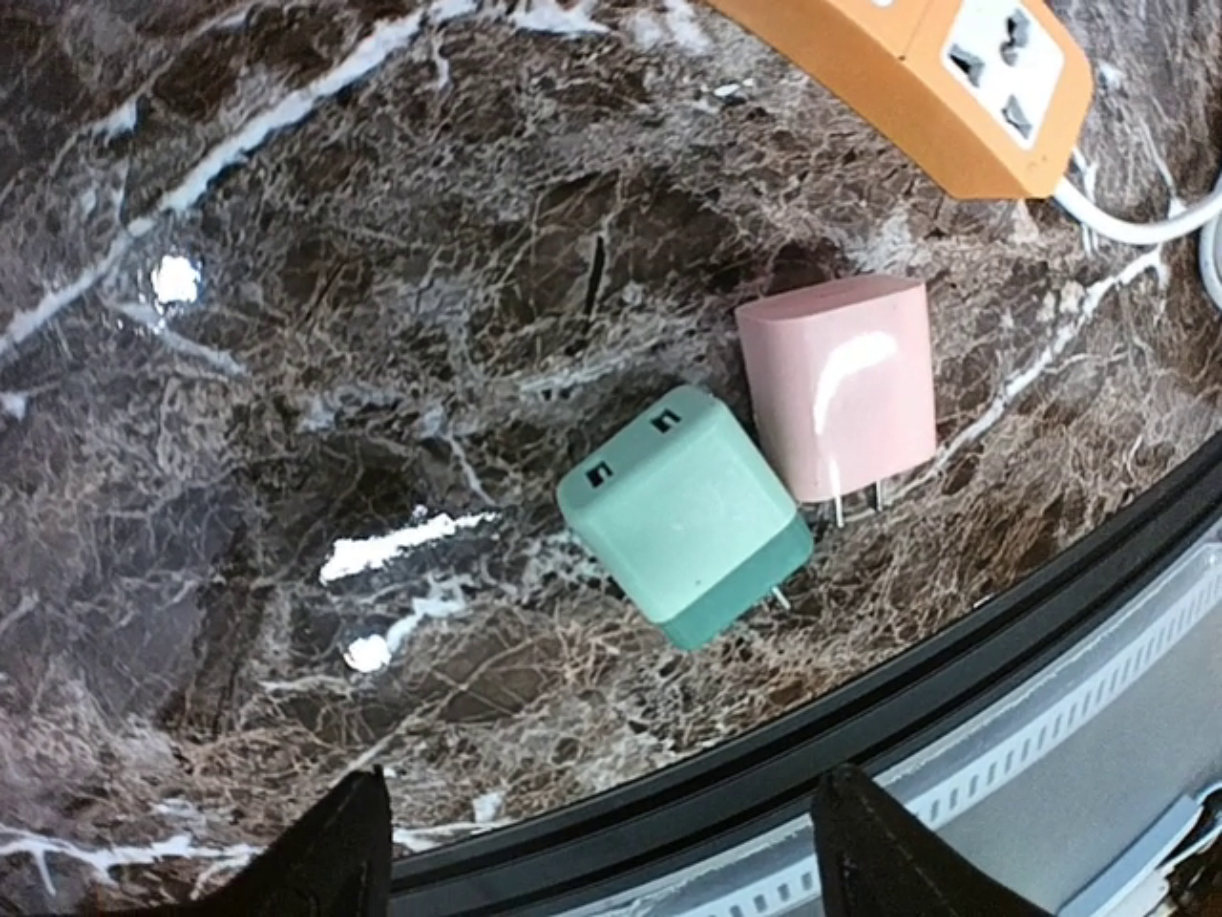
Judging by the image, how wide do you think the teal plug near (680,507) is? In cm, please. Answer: 3.9 centimeters
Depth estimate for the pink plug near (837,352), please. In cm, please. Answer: 12.6 centimeters
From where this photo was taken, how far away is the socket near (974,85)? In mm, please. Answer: 111 millimeters
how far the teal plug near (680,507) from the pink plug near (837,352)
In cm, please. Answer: 4.5 centimeters
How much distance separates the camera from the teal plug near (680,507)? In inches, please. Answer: 5.1 inches
